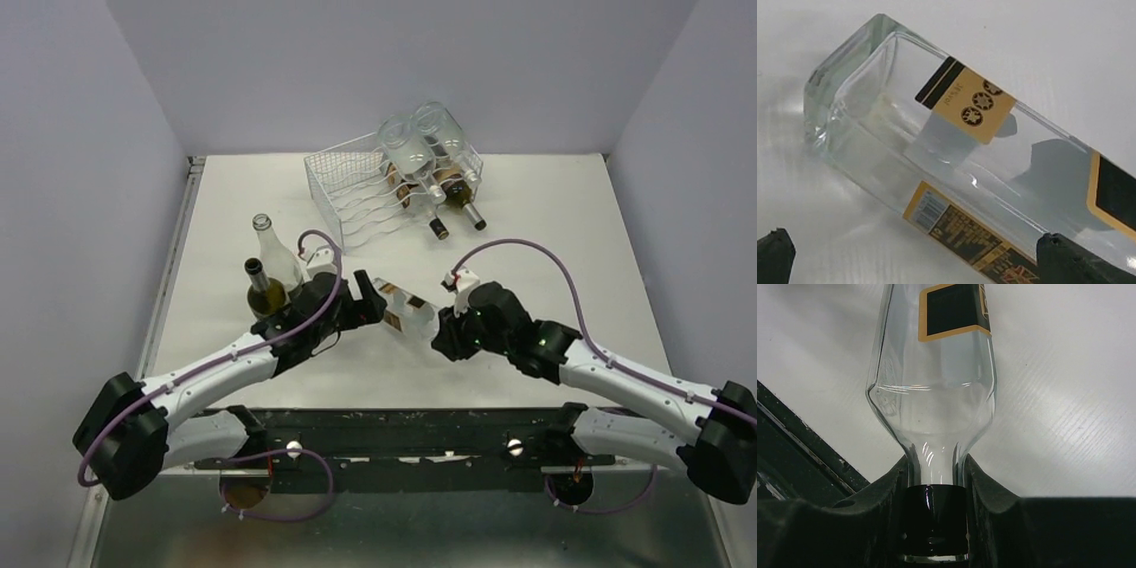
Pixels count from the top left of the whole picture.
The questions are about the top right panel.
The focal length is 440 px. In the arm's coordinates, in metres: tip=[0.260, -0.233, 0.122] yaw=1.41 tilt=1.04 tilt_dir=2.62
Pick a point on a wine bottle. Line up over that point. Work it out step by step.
Wine bottle: pixel (1010, 195)
Spot straight below the gripper: (820, 233)
Offset right in the picture ≈ 0.042 m
Offset up in the picture ≈ 0.018 m
Picture right, in the arm's axes = (cos(yaw), sin(yaw)) = (cos(1.41), sin(1.41)) = (0.160, 0.987)
Picture up, in the arm's axes = (-sin(yaw), cos(yaw)) = (-0.987, 0.160)
Move = offset right × picture right + offset up × picture up = 0.042 × (0.160, 0.987) + 0.018 × (-0.987, 0.160) = (-0.011, 0.044) m
Goal = tip + move = (0.260, -0.233) + (-0.011, 0.044) = (0.249, -0.189) m
Length of the move = √((-0.011)² + 0.044²) = 0.045 m
Lined up before moving (within 0.02 m)? 0.045 ≥ 0.02, so no
